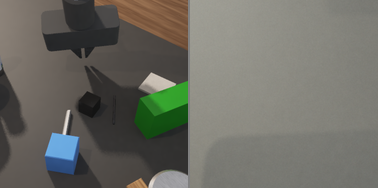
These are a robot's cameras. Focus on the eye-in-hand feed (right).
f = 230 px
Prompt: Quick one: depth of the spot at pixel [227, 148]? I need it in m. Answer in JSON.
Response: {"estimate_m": 0.122}

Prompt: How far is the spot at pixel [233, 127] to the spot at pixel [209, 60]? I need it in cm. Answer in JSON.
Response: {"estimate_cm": 3.7}

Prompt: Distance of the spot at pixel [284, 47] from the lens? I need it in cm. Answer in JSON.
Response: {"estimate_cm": 12.6}

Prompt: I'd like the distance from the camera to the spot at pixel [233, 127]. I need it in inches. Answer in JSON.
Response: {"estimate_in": 4.8}

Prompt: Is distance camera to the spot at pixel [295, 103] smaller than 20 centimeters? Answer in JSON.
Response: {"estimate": true}

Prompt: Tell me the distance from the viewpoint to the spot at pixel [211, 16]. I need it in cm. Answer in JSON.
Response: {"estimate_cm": 12.1}

